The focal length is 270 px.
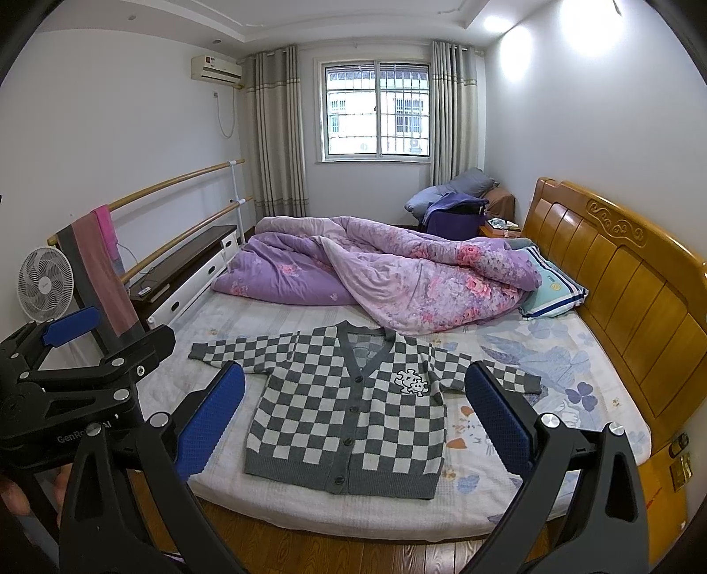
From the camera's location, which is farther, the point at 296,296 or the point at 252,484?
the point at 296,296

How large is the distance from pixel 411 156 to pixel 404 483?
3.429 meters

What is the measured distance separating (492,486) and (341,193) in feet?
11.186

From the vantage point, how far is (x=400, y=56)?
2.416 metres

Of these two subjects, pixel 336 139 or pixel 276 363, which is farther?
pixel 336 139

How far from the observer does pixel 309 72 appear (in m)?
2.629

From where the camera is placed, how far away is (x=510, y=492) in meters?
0.462

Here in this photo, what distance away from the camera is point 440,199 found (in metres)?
2.479

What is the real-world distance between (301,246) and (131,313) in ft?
4.030

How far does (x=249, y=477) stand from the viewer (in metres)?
0.557

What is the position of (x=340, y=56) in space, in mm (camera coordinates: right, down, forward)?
(-165, -2888, 2498)

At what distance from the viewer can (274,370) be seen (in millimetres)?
874

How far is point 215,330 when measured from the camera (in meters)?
1.082

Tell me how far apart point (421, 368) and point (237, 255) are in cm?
117.5

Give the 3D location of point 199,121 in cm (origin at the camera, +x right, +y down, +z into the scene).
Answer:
(-165.1, -177.1, 217.5)

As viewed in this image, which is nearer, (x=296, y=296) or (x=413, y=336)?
(x=413, y=336)

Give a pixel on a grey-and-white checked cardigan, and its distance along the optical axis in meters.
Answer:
(349, 424), 0.709 meters

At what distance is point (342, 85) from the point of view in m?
2.863
